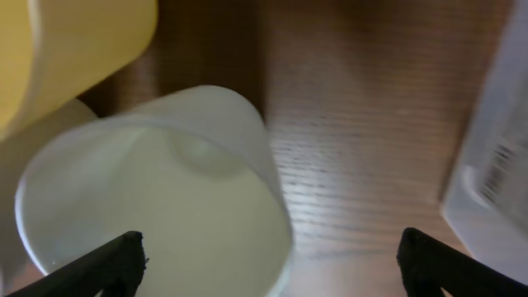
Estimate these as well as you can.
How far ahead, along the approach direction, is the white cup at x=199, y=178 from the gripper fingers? That'd be 2.4 inches.
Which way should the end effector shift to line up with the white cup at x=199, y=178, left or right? Left for the white cup at x=199, y=178.
